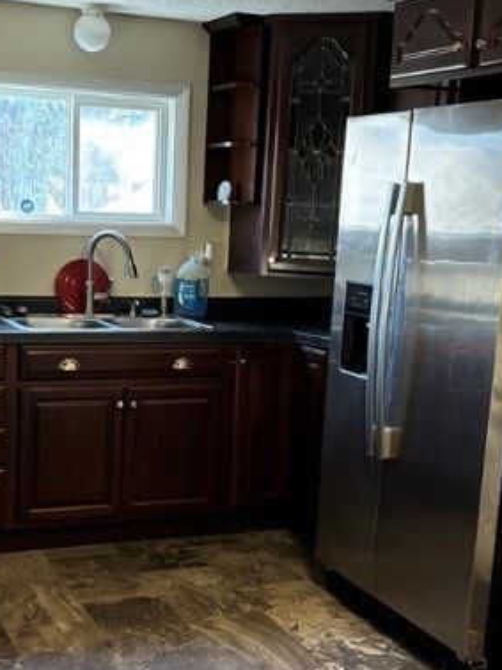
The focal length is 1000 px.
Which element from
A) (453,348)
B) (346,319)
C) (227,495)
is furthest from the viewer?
(227,495)

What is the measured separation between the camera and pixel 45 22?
14.1ft

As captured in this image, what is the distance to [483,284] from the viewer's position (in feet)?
9.41

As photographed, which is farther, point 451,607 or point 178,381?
point 178,381

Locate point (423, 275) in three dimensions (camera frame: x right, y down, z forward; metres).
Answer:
(0.52, -0.18, 3.09)

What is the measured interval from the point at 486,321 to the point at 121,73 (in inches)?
91.1

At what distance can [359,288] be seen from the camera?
3459mm

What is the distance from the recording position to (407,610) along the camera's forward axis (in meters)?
3.20

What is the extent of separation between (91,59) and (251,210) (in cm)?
96

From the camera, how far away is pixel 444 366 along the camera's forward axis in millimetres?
3012

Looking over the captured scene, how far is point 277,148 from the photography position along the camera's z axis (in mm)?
4314

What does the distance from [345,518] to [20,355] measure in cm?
137

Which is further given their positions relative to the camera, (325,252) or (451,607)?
(325,252)

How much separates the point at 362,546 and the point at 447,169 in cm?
130

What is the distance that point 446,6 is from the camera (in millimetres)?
3359

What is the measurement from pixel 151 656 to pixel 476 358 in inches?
52.9

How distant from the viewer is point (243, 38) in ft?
14.4

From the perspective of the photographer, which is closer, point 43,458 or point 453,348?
point 453,348

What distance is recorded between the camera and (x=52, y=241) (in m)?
4.42

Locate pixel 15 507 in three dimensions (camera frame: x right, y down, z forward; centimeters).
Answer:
(-93, 68, 383)

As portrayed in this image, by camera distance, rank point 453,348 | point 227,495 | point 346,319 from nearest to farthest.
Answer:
point 453,348 < point 346,319 < point 227,495

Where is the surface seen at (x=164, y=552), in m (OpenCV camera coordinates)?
(-0.36, 0.89, 4.03)

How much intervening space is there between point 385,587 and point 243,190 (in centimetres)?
192
